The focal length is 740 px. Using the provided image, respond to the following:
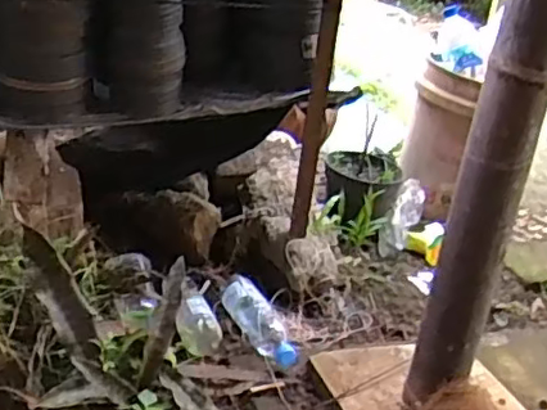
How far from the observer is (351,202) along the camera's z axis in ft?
5.684

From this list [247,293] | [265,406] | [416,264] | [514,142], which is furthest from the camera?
[416,264]

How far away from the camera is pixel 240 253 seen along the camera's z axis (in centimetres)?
152.4

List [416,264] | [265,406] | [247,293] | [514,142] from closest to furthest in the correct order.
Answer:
1. [514,142]
2. [265,406]
3. [247,293]
4. [416,264]

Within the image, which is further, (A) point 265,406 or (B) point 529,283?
(B) point 529,283

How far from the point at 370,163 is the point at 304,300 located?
51.4cm

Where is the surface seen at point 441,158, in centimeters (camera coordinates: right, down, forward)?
(41.7, -11.6, 187.2)

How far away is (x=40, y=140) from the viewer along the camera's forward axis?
1.334m

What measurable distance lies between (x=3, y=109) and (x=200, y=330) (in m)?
0.505

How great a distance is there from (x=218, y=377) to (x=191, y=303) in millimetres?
151

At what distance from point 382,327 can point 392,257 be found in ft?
0.839

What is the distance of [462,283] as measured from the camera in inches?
41.39

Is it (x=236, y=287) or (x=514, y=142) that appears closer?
(x=514, y=142)

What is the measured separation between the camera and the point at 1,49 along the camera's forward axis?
1.151 metres

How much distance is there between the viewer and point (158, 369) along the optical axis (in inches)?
39.15

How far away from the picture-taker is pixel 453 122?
178.2 centimetres

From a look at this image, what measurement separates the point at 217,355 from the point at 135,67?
50.6 cm

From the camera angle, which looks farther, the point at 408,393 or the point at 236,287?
the point at 236,287

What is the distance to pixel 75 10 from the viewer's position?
1.167 m

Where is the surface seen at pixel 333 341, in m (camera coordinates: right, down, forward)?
(0.106, 0.244, 1.351)

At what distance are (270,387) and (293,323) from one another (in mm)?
211

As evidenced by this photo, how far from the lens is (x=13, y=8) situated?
3.660 ft

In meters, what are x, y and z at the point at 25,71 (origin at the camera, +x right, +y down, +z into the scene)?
(-0.405, -0.217, 1.170)
